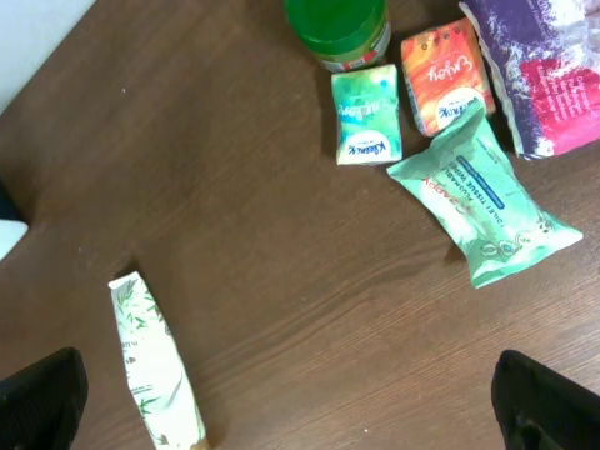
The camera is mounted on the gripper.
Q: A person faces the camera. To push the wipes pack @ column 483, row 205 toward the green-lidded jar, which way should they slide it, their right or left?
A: Right.
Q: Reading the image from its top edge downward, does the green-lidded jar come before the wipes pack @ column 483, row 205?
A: Yes.
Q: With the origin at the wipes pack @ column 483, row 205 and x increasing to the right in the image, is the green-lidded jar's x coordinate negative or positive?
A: Negative.
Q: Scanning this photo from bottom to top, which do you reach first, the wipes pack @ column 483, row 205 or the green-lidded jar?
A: The wipes pack.
